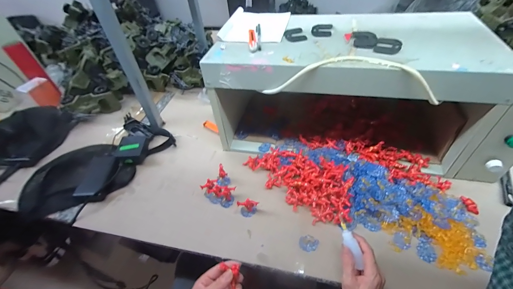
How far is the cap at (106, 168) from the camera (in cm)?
68.1
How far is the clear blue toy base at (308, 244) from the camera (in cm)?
49.5
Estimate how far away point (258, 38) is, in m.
0.576
